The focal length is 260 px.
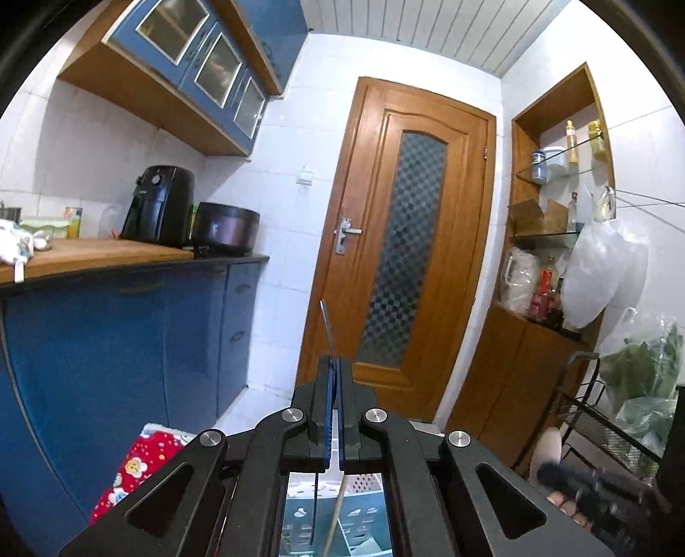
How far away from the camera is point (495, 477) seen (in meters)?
0.05

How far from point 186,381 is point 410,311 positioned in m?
1.09

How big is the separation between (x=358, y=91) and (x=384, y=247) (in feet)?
3.02

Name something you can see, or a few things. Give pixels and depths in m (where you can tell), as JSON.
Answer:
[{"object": "wooden door", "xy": [398, 257], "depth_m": 1.310}, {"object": "light blue utensil holder", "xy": [342, 523]}, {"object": "metal fork", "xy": [327, 330]}]

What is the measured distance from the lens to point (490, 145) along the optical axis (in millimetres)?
1179

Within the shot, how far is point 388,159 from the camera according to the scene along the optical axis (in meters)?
1.23

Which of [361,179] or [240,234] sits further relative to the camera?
[361,179]

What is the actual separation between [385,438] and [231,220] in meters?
1.13

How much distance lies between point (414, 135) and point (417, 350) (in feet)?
3.85

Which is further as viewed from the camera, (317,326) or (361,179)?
(317,326)

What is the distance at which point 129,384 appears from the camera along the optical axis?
0.47m

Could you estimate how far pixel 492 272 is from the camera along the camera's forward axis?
1247 mm

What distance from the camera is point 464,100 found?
3.763 ft

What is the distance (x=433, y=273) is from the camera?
4.301 feet

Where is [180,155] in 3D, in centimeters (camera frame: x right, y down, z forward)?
(-80.5, -70.9, 104.8)

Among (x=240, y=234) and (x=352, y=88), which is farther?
(x=352, y=88)

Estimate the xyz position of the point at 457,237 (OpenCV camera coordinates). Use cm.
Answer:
(63.3, -29.8, 127.7)

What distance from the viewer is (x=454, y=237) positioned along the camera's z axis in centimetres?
127.7
